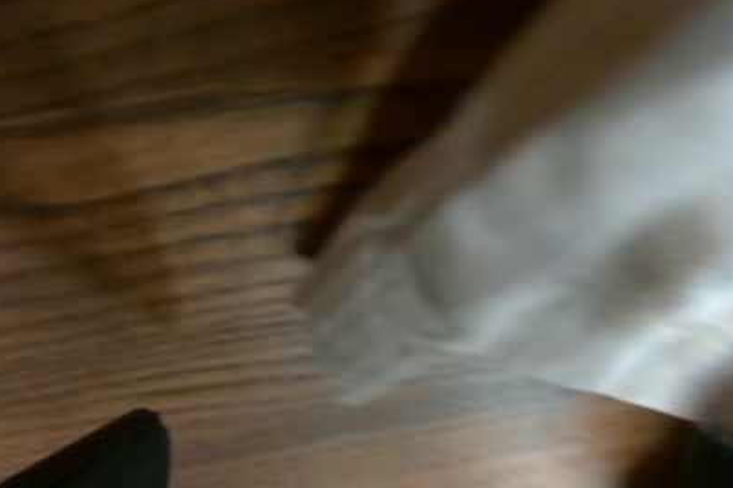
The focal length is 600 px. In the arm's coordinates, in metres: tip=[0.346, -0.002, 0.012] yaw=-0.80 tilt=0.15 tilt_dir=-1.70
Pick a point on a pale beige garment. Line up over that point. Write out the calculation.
Pale beige garment: at (695, 212)
Going straight down, the gripper lands at: (416, 338)
Offset right in the image ≈ 0.047 m
Offset up in the image ≈ 0.030 m
Image right, in the arm's axes = (cos(yaw), sin(yaw)) = (cos(-0.80), sin(-0.80)) = (0.697, -0.717)
Image up, in the arm's axes = (-sin(yaw), cos(yaw)) = (0.717, 0.697)
Move = offset right × image right + offset up × image up = 0.047 × (0.697, -0.717) + 0.030 × (0.717, 0.697) = (0.054, -0.013) m
Target = tip + move = (0.346, -0.002) + (0.054, -0.013) = (0.400, -0.015) m
Distance to move = √(0.054² + (-0.013)²) = 0.056 m
Lined up to begin with (within 0.02 m)? 0.056 ≥ 0.02, so no
